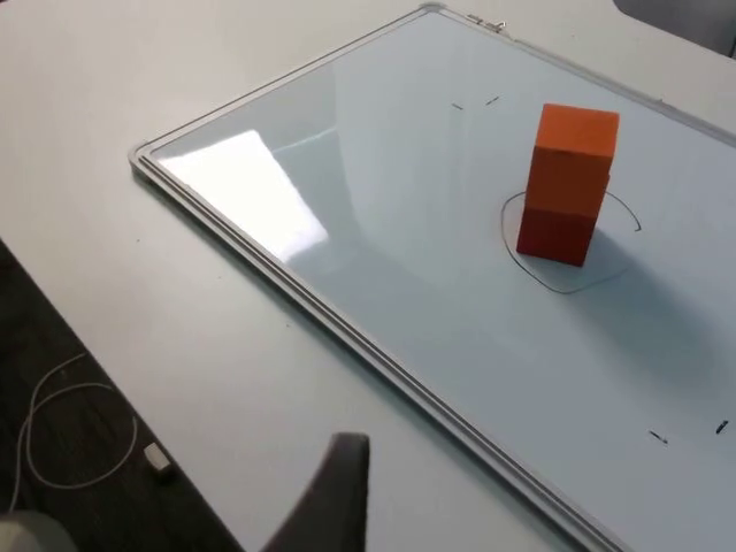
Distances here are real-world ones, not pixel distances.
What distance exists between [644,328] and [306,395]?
0.760ft

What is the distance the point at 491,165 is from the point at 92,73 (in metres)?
0.418

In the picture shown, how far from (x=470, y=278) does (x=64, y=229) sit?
322mm

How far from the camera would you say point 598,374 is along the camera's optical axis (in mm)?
453

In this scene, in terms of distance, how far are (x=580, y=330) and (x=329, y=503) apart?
41.5 cm

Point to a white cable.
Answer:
(28, 423)

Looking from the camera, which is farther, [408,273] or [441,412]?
[408,273]

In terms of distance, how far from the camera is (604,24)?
2.526 ft

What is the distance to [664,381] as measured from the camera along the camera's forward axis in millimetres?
449

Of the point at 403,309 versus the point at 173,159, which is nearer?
the point at 403,309

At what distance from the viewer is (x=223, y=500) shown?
0.406 m

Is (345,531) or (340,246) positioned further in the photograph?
(340,246)

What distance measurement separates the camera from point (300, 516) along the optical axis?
87mm

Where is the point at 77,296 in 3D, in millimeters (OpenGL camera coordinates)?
(-211, 0, -515)

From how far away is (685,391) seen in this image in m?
0.443

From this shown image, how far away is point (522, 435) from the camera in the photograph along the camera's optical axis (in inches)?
16.73

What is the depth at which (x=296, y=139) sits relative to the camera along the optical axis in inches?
24.85

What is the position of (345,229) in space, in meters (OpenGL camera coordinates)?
(-0.017, 0.053, -0.550)
